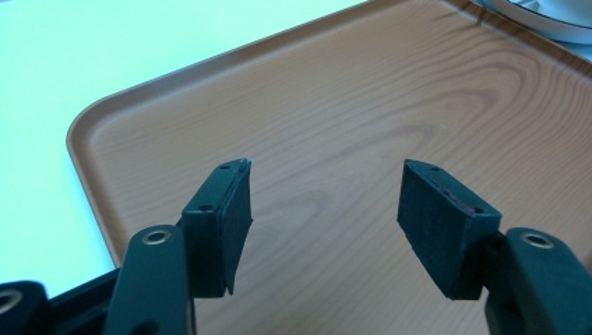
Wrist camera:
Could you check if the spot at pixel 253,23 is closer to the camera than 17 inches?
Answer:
Yes.
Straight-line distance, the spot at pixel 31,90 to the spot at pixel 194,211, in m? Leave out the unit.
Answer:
0.240
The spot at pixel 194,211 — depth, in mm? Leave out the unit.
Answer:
72
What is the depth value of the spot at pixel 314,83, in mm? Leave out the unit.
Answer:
244
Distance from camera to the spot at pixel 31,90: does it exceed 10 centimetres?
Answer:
Yes.
